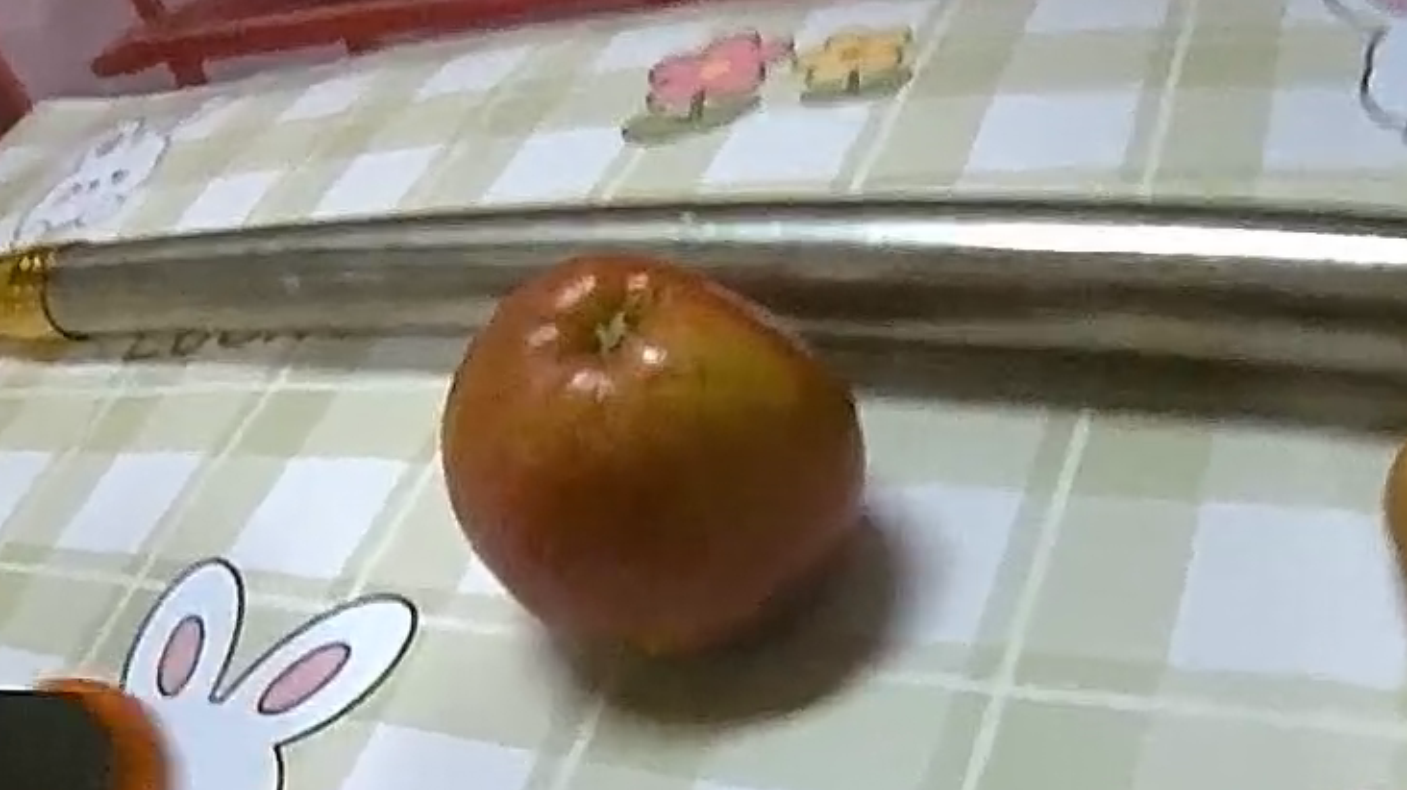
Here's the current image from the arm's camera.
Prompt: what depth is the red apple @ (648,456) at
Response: Estimated at 200 mm.

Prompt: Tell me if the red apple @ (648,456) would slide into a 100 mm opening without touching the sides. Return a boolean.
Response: true

